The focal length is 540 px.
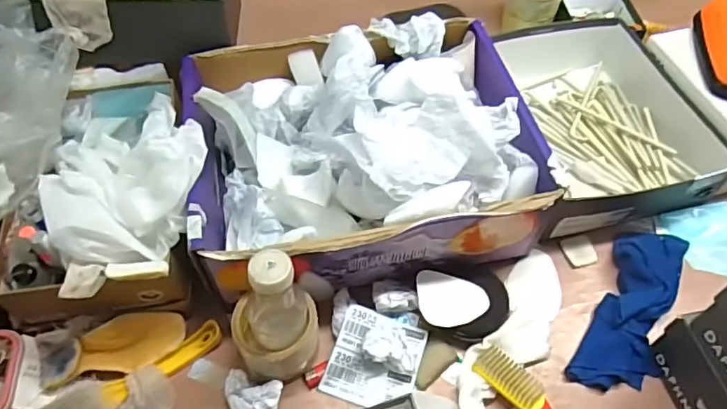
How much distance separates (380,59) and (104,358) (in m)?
0.51

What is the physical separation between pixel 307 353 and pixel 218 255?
5.83 inches

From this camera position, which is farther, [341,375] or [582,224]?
[582,224]

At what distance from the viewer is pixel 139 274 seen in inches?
20.49

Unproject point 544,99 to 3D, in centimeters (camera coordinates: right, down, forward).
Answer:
(28.2, -16.4, 85.2)

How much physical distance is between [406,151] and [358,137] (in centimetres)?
5.7

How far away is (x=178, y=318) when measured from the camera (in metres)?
0.63

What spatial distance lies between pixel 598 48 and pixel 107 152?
2.403 ft

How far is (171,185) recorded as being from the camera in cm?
54.6

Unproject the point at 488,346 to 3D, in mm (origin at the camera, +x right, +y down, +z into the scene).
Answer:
(140, 160, 613)

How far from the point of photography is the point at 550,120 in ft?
2.69

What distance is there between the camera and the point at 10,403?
0.56m

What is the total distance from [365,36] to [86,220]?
41.2cm

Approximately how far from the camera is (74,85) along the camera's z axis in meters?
0.70

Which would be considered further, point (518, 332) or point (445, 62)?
point (445, 62)

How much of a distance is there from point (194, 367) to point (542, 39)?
2.266 feet

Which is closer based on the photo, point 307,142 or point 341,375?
point 341,375

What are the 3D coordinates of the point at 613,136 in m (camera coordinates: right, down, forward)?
(0.363, -0.099, 0.794)

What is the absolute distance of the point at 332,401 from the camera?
1.971 feet

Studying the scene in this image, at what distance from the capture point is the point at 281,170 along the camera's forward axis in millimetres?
697

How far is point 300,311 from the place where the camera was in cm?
55.1
